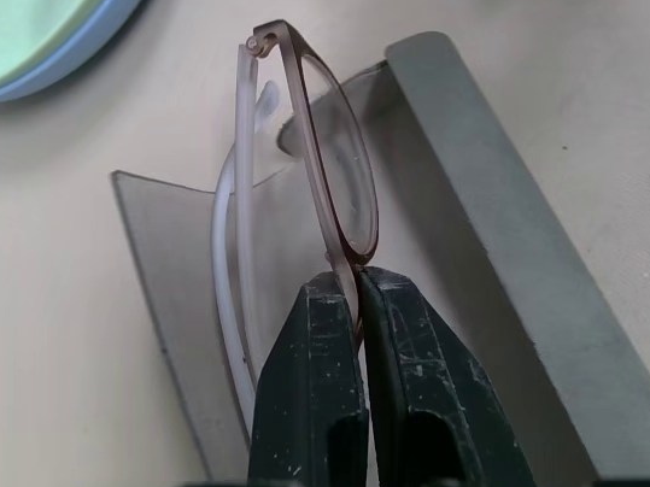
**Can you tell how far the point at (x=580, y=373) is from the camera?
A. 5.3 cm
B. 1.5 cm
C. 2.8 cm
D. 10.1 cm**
D

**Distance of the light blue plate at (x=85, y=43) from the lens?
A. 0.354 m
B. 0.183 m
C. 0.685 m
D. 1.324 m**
B

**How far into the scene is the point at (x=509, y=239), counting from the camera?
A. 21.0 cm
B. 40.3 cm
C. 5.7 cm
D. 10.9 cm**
D

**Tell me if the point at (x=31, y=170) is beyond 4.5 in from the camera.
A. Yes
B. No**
A

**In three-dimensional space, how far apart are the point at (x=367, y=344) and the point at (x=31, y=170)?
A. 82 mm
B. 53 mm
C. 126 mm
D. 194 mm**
D

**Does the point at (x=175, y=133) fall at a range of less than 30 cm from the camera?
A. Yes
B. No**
A

